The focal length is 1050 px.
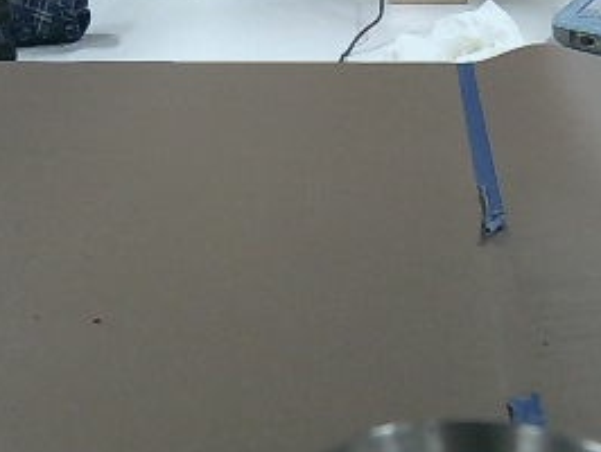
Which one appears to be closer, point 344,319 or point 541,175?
point 344,319

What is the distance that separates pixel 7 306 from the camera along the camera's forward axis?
0.386 metres

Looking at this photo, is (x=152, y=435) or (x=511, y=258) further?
(x=511, y=258)

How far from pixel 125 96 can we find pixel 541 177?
0.825 ft

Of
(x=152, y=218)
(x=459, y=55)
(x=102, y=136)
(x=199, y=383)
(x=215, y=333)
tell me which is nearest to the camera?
(x=199, y=383)

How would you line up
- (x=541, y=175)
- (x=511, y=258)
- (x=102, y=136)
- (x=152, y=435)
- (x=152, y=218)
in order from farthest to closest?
(x=102, y=136) → (x=541, y=175) → (x=152, y=218) → (x=511, y=258) → (x=152, y=435)

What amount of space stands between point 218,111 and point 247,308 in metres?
0.220

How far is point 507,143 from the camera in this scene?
51.9 cm

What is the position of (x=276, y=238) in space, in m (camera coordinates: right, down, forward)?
(-0.010, 0.005, 0.430)

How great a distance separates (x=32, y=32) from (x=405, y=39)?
0.377 meters

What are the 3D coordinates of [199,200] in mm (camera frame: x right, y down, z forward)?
(-44, -12, 468)

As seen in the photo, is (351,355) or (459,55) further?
(459,55)

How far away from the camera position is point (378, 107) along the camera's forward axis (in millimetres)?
576

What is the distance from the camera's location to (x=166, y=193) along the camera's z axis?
47.8 centimetres

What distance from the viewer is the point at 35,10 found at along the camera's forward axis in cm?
107.0

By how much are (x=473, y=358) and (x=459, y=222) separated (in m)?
0.105

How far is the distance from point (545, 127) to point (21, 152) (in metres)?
0.265

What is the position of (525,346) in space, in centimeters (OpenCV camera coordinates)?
(7.5, 4.0, 34.7)

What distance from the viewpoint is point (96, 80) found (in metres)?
0.636

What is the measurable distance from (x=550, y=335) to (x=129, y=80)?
0.358 metres

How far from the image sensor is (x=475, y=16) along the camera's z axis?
38.36 inches

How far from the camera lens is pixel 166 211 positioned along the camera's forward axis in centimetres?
45.9

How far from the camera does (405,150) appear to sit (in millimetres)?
515
